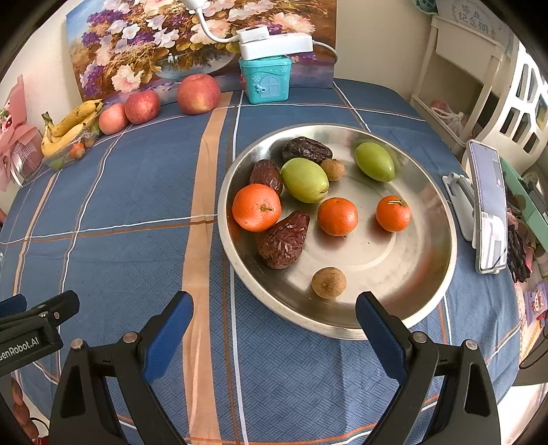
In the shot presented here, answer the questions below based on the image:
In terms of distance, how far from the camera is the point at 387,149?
21.2 cm

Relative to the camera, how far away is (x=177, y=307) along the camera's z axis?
86mm

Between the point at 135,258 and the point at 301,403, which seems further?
the point at 135,258

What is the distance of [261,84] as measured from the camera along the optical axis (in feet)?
0.907

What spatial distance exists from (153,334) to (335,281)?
123mm

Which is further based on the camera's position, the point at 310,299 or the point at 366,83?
the point at 366,83

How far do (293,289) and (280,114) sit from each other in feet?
0.823

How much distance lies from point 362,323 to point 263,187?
0.392ft

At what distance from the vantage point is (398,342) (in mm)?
61

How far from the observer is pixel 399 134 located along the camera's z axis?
272 mm

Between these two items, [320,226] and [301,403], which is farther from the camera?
[320,226]

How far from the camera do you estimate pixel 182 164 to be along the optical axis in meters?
0.234

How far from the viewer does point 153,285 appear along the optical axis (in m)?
0.167

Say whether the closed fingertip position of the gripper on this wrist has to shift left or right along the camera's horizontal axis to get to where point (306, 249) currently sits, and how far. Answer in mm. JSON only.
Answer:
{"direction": "right", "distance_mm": 28}

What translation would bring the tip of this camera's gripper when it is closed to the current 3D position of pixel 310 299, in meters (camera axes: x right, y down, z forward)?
(0.028, 0.014, 0.028)

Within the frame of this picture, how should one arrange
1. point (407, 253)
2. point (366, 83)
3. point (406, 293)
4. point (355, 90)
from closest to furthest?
point (406, 293)
point (407, 253)
point (355, 90)
point (366, 83)

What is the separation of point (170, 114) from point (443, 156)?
19.33 inches

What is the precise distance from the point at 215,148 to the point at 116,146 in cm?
21.6

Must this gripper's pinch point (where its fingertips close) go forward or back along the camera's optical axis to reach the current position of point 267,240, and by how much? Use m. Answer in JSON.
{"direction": "forward", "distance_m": 0.028}

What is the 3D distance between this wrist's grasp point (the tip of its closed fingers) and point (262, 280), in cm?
2.3

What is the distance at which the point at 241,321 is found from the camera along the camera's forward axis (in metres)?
0.153

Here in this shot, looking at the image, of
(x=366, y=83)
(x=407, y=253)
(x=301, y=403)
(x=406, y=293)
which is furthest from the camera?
(x=366, y=83)

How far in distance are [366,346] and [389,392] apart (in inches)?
2.01

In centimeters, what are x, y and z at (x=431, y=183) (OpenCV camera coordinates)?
(17.6, -5.8, 18.1)

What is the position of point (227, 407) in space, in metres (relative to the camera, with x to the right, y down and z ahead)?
(-0.035, 0.132, 0.118)

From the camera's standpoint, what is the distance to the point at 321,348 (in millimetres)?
141

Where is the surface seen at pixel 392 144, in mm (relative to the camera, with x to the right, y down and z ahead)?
(145, -110, 209)
